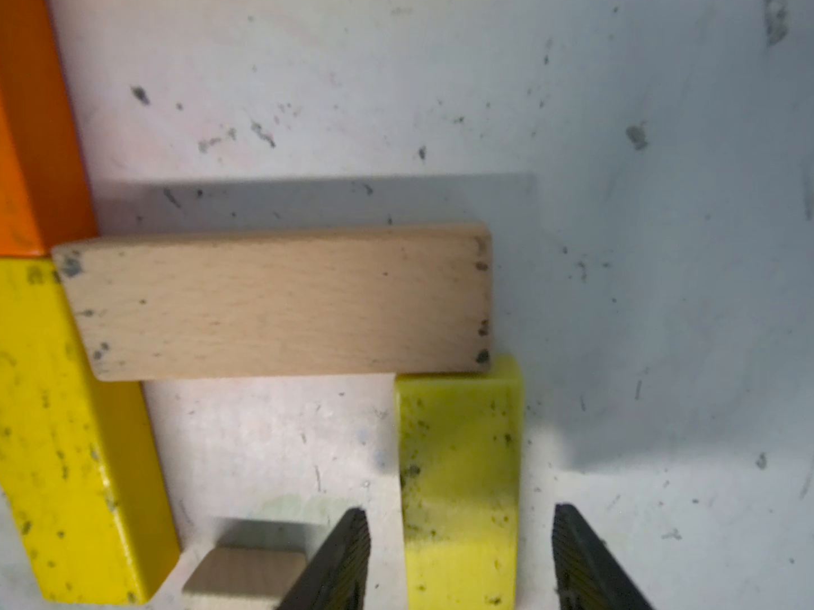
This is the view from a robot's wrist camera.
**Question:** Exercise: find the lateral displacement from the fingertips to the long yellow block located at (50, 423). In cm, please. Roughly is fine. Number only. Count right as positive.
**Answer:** -9

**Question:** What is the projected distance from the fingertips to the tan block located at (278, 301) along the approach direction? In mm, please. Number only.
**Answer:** 9

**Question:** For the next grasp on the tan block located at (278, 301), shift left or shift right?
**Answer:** left

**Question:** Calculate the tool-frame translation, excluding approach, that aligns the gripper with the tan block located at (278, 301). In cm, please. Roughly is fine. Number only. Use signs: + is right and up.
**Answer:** (-4, 5)

